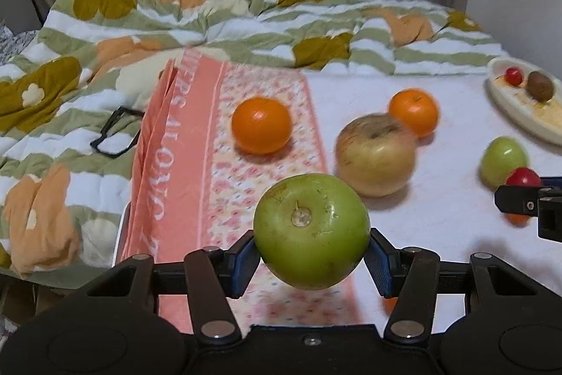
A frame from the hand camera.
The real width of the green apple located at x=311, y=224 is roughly 0.047 m.
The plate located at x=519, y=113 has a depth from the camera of 0.359 m.
